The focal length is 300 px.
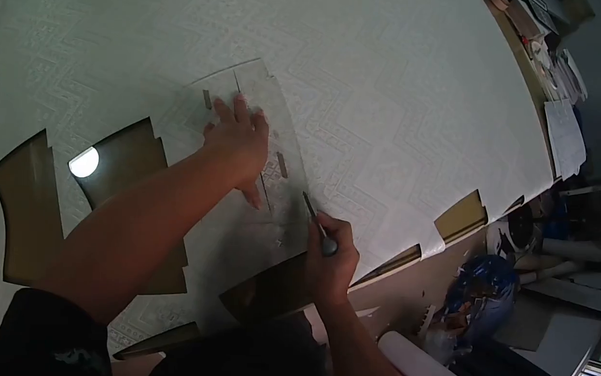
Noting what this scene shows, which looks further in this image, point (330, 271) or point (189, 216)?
point (330, 271)

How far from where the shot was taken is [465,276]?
5.201ft

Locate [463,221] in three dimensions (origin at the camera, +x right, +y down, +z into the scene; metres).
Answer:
(0.340, 0.060, 0.546)

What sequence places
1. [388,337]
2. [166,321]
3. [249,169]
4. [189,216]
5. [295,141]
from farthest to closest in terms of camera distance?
[388,337] → [295,141] → [166,321] → [249,169] → [189,216]

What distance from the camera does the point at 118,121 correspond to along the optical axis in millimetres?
409

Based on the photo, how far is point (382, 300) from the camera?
4.646ft

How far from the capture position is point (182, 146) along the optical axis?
1.423ft

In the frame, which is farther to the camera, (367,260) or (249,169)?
(367,260)

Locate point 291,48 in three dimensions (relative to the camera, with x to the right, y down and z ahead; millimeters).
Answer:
(-9, -255, 501)

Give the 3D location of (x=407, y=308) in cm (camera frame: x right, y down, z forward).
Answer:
(61.8, 64.7, 149.0)

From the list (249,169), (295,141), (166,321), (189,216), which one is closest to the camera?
(189,216)

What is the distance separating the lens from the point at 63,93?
0.39 m

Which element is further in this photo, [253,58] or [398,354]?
[398,354]

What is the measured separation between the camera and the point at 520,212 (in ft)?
6.10

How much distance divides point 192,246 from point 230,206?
0.08 meters

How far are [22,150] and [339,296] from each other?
1.965ft

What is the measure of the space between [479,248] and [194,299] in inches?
75.13

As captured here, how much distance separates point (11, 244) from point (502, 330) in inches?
88.21

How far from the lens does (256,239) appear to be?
432 mm

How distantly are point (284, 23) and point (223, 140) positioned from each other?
329 mm

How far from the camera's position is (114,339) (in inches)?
13.92

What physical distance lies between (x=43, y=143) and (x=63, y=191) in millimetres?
106

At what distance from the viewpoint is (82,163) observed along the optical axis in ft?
5.20
